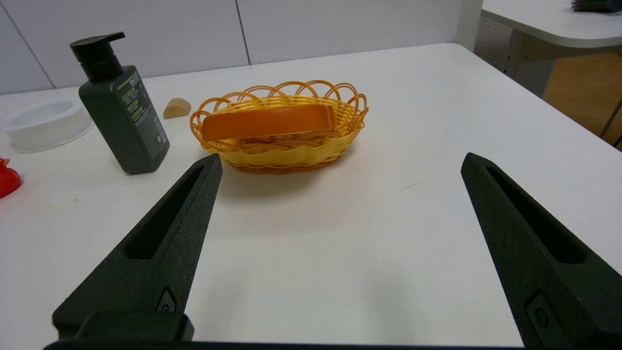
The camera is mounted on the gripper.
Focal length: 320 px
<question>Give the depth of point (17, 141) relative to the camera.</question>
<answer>16.4 inches</answer>
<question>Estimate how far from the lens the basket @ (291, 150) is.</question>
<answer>11.1 inches</answer>
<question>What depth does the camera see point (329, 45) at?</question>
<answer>23.8 inches</answer>
